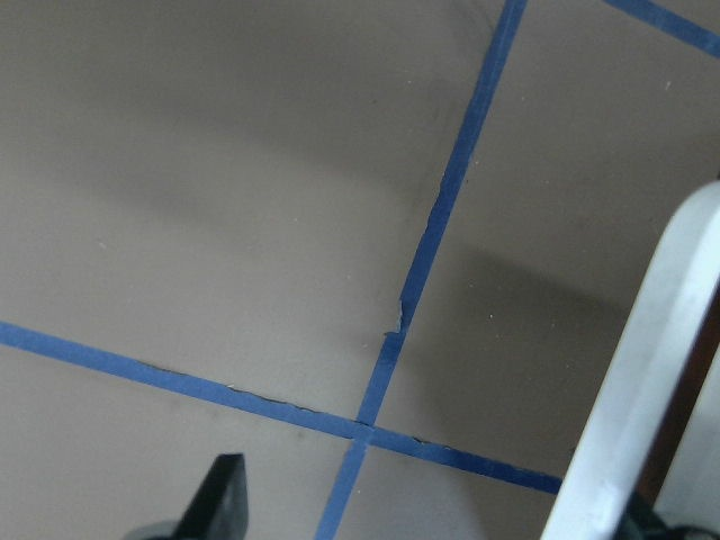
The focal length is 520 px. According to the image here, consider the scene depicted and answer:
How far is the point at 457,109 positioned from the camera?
243 mm

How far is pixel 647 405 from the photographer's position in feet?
0.41

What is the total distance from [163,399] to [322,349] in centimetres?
7.8

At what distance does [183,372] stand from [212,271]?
5.0 centimetres

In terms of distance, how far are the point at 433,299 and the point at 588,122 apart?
11.5cm

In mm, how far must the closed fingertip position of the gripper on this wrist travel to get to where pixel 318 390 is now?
101

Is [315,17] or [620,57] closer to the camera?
[315,17]

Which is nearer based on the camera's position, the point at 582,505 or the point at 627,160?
the point at 582,505

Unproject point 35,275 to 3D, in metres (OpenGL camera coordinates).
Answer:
(-0.146, -0.004, -0.228)

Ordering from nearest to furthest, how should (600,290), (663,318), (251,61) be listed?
1. (663,318)
2. (251,61)
3. (600,290)

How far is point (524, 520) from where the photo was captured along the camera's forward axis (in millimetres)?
283

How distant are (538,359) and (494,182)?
94mm

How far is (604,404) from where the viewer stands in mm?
133

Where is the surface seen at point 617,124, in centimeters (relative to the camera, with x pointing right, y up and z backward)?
(12.3, 7.0, -25.5)

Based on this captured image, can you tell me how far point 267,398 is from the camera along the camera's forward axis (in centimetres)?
25.2

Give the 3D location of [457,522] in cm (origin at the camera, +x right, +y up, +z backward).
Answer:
(4.8, -13.6, -27.7)

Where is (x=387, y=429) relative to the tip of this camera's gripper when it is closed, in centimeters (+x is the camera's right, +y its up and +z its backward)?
(0.0, -2.2, -10.3)

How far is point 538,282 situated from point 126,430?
0.21m

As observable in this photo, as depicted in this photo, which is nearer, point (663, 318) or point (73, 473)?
point (663, 318)

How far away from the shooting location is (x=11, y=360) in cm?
23.2

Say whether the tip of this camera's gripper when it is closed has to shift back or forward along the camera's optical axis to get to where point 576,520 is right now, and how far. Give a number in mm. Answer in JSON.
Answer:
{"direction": "back", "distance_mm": 23}

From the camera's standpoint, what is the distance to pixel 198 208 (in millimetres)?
233

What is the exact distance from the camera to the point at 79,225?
22.7cm

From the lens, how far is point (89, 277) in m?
0.23

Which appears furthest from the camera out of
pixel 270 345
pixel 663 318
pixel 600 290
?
pixel 600 290

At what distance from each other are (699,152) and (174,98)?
25.6 centimetres

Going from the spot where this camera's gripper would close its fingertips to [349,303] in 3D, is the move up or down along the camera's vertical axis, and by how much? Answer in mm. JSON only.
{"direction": "up", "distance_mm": 43}
